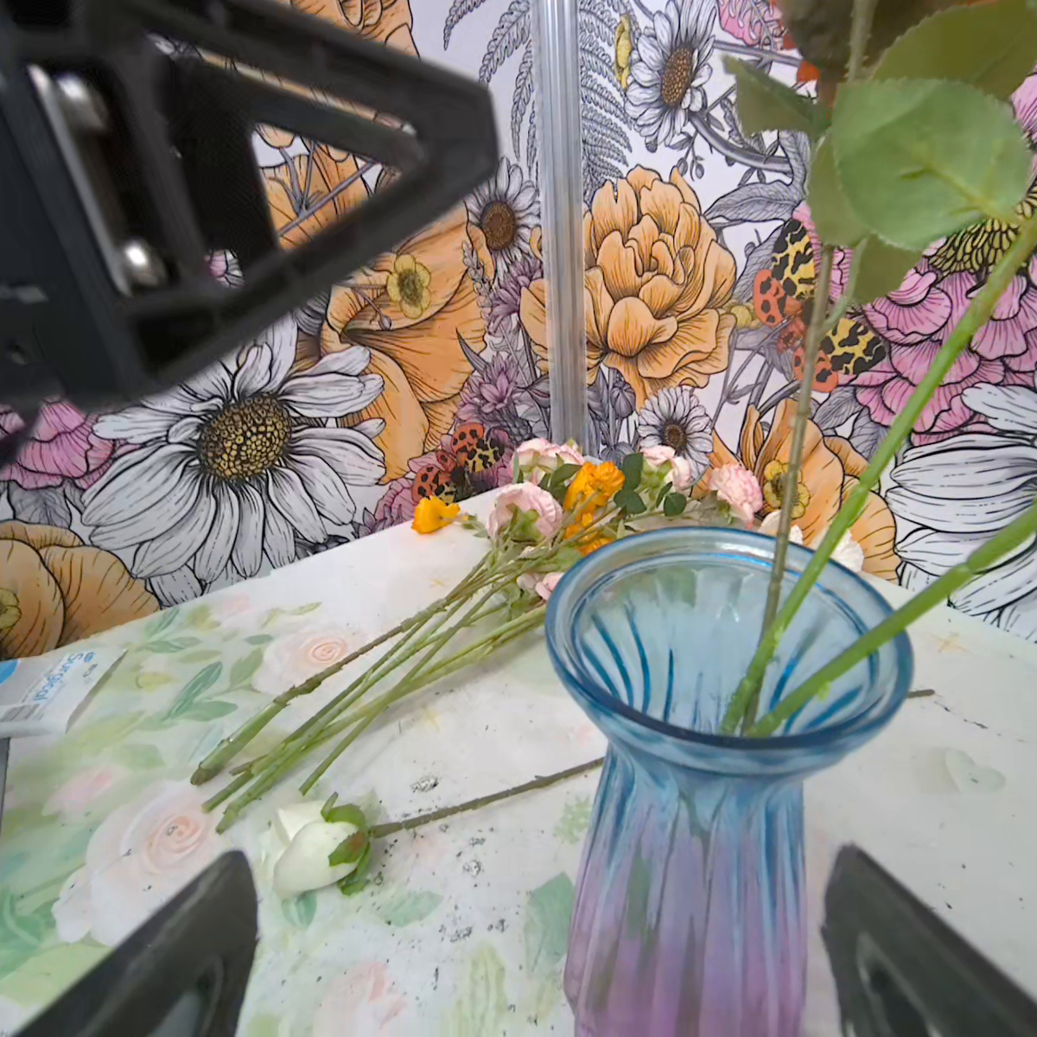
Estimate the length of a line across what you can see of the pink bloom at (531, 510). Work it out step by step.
Real size ≈ 7.3 cm
Opposite edges: (492, 508), (562, 512)
Apparent size = √((562 − 492)² + (512 − 508)²) = 70 px
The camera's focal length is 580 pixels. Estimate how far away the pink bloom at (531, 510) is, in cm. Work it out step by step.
Distance from the camera = focal length × real size / apparent size = 580 × 7.3 / 70 = 60.5 cm
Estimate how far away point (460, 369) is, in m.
0.782
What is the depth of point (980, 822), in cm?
35.1
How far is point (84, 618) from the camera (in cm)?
61.8
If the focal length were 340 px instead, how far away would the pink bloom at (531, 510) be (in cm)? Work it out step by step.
Distance from the camera = focal length × real size / apparent size = 340 × 7.3 / 70 = 35.5 cm
